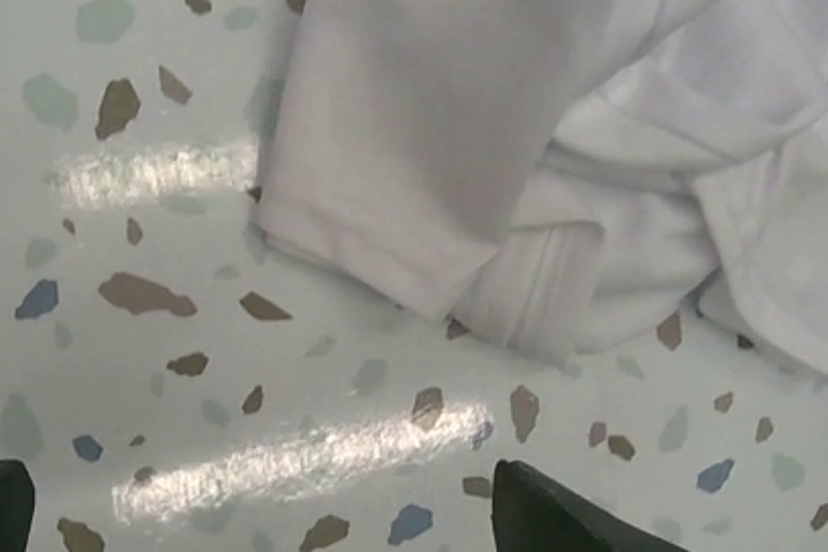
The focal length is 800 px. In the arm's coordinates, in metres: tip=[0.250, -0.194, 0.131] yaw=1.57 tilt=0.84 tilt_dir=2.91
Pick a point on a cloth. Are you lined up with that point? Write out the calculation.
Cloth: pixel (588, 84)
Where the gripper would land if lowered vertically: (183, 411)
Error right in the image ≈ 0.099 m
Error up in the image ≈ 0.093 m
Image right, in the arm's axes = (cos(yaw), sin(yaw)) = (cos(1.57), sin(1.57)) = (0.001, 1.000)
Image up, in the arm's axes = (-sin(yaw), cos(yaw)) = (-1.000, 0.001)
Move = error right × image right + error up × image up = 0.099 × (0.001, 1.000) + 0.093 × (-1.000, 0.001) = (-0.093, 0.099) m
Target = tip + move = (0.250, -0.194) + (-0.093, 0.099) = (0.157, -0.095) m
Length of the move = √((-0.093)² + 0.099²) = 0.136 m
Lined up (within 0.02 m)? 0.136 ≥ 0.02, so no
